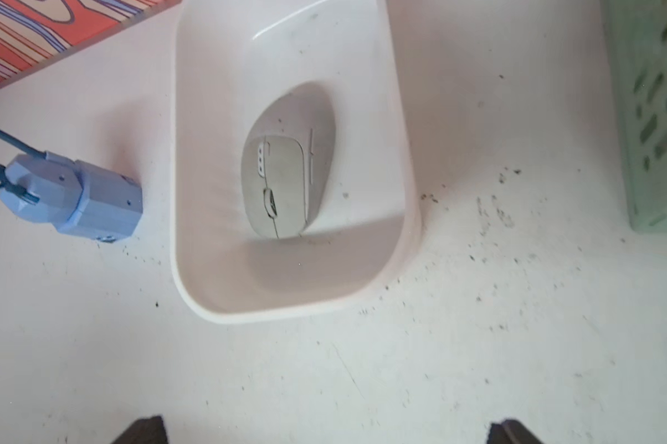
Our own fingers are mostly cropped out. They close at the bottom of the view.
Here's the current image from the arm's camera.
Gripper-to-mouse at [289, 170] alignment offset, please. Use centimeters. left 3.3 centimetres / up 0.9 centimetres
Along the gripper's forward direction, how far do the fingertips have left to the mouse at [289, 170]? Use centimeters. ~18.1 centimetres
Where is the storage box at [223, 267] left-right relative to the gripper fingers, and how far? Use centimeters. left 8.4 centimetres
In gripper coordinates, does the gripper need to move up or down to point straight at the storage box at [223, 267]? down
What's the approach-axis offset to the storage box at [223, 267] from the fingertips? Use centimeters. ~17.1 centimetres
